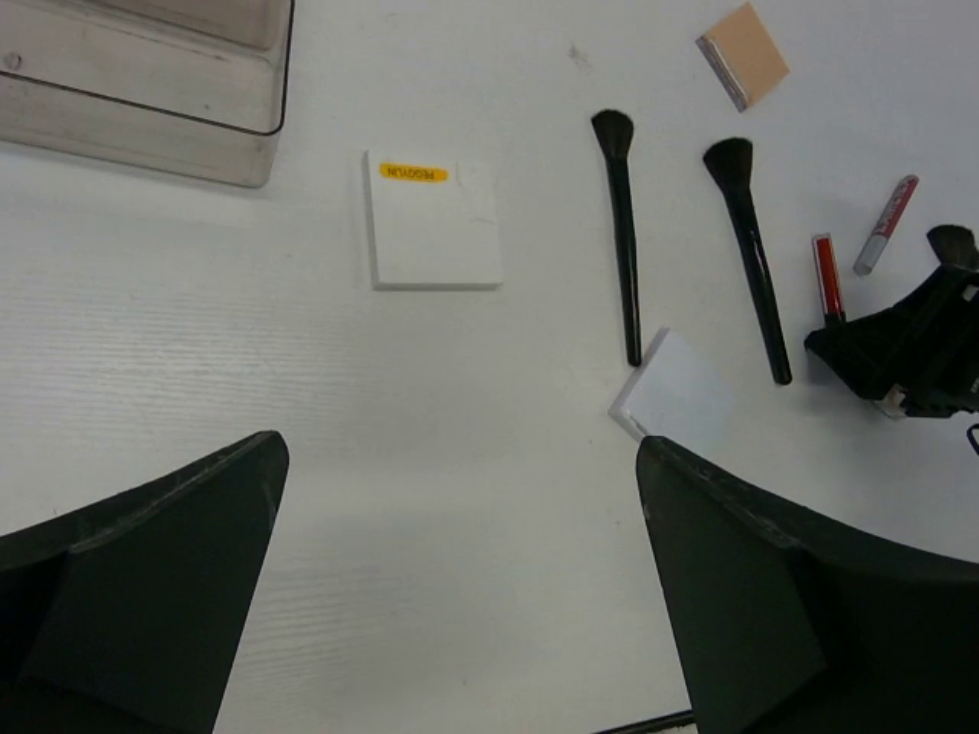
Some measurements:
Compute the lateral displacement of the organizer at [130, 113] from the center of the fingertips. left 138 millimeters
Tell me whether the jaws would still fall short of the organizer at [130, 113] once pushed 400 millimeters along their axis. no
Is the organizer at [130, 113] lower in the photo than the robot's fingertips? no
